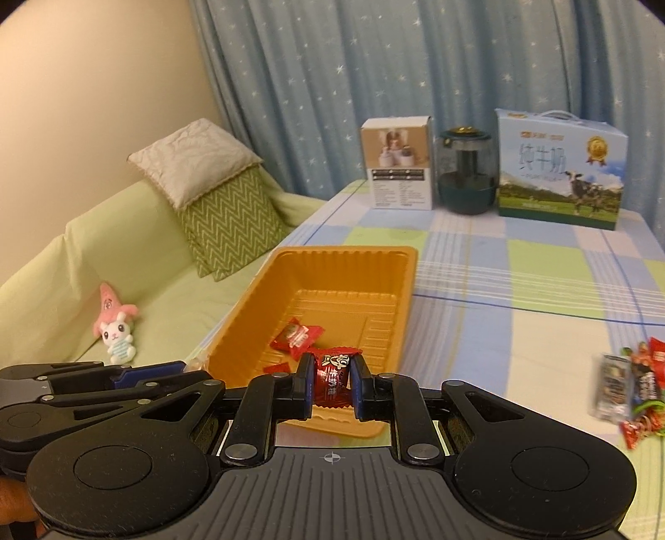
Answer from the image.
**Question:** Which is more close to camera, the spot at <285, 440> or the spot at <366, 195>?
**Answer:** The spot at <285, 440>.

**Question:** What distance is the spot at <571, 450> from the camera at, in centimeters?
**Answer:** Around 4.6 cm.

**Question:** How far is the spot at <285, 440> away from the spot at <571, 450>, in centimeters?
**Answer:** Around 29.7 cm.

